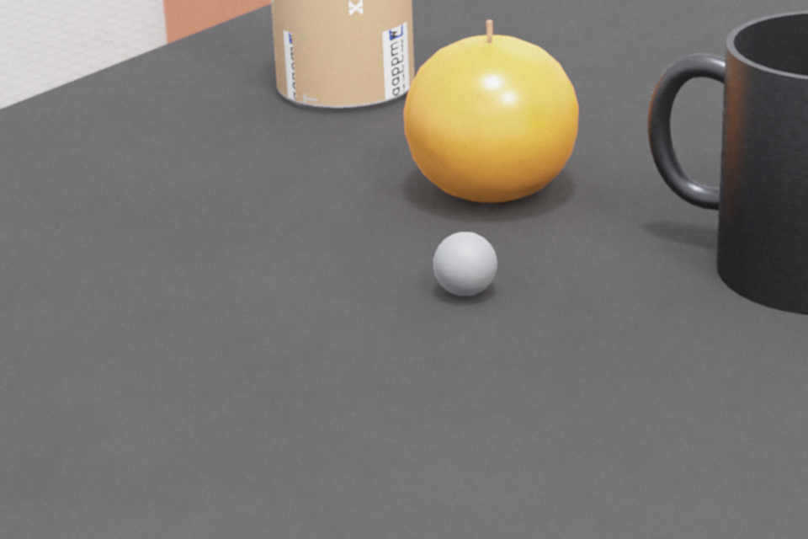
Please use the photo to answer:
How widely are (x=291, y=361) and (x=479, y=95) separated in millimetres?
163

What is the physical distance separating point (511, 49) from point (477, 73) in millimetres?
24

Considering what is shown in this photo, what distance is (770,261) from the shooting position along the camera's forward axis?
74.9cm

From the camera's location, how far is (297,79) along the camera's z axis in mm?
974

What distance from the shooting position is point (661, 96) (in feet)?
2.585

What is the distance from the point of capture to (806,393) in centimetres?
69.4

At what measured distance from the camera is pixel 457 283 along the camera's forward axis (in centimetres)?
76.4

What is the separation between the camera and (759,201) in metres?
0.743

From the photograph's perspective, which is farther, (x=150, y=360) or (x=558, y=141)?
(x=558, y=141)

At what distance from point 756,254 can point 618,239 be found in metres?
0.084

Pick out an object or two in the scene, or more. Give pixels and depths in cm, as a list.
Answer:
- mug [752,157]: 73.9 cm

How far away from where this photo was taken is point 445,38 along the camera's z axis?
3.538ft

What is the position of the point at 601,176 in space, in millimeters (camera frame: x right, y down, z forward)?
(94, -44, 887)

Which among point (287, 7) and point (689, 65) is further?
point (287, 7)

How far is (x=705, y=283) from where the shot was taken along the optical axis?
2.558 ft

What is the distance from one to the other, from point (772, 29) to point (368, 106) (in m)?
0.263

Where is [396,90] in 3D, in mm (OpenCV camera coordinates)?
(-4, -94, 981)
